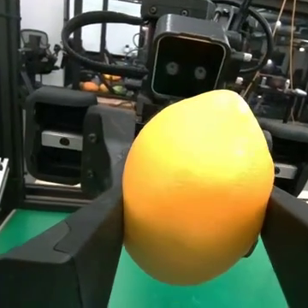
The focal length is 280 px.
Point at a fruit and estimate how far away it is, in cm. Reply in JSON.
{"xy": [197, 185], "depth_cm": 8.5}
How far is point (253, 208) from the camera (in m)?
0.088
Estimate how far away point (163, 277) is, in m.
0.095
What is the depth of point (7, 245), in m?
0.441
